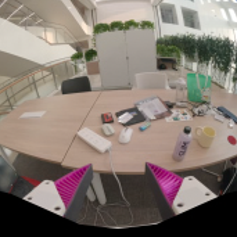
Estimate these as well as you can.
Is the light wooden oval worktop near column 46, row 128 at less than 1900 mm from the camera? yes
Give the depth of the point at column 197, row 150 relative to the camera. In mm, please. 523 mm
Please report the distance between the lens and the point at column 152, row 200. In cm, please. 118.1 cm
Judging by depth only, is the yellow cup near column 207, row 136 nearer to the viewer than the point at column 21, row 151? yes
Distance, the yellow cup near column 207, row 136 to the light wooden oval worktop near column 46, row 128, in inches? 42.5 in
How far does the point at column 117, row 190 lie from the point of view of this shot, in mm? 1370 mm
